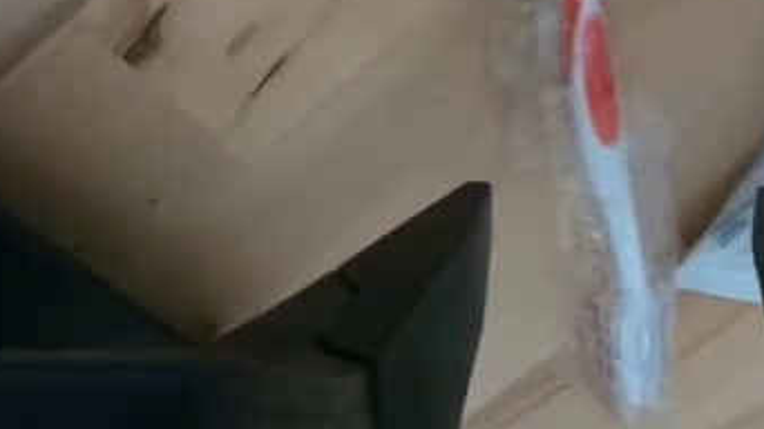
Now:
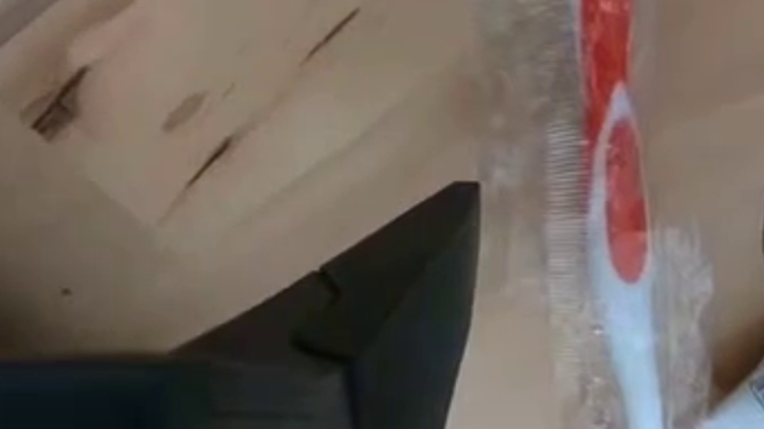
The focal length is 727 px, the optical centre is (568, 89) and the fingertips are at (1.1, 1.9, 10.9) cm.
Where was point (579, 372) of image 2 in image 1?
[574, 225]
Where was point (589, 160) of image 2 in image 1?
[570, 42]
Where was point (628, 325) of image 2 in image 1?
[610, 179]
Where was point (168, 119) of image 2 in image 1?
[230, 45]
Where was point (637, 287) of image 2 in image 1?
[615, 149]
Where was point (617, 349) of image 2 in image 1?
[603, 200]
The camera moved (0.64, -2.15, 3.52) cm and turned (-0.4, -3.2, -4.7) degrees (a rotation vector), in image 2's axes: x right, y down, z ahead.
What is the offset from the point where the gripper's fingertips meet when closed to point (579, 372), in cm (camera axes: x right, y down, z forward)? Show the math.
In image 1: (574, 225)
Lens distortion: small
Without the rotation = (574, 225) rotated by (0.4, 3.2, 4.7) degrees = (604, 222)
Shift in y = 222 − 372 = -150 px
Pixels from centre = 222 − 89 = 133 px
Depth = (focal length × move down − pixels from centre × move ahead) / shift = (727 × (-2.15) − 133 × 3.52) / (-150) = (-1563.05 − 468.16) / (-150) = -2031.21 / (-150) = 13.5 cm
Right of the camera = (x − centre x) × depth / focal length = (579 − 568) × 13.5 / 727 = 0.2 cm
Down from the camera = (y − centre y) × depth / focal length = (372 − 89) × 13.5 / 727 = 5.3 cm
Offset = (right, down, depth) − fingertips = (0.2, 5.3, 13.5) − (1.1, 1.9, 10.9) = (-0.9, 3.4, 2.6) cm
Between the fingers? no
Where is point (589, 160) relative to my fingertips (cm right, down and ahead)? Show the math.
In image 1: (570, 42)
Lens distortion: small
Without the rotation = (570, 42) rotated by (0.4, 3.2, 4.7) degrees = (615, 39)
Shift in y = 39 − 160 = -121 px
Pixels from centre = 39 − 89 = -50 px
Depth = (focal length × move down − pixels from centre × move ahead) / shift = (727 × (-2.15) − (-50) × 3.52) / (-121) = (-1563.05 − (-176)) / (-121) = -1387.05 / (-121) = 11.5 cm
Right of the camera = (x − centre x) × depth / focal length = (589 − 568) × 11.5 / 727 = 0.3 cm
Down from the camera = (y − centre y) × depth / focal length = (160 − 89) × 11.5 / 727 = 1.1 cm
Offset = (right, down, depth) − fingertips = (0.3, 1.1, 11.5) − (1.1, 1.9, 10.9) = (-0.8, -0.8, 0.6) cm
Between the fingers? maybe
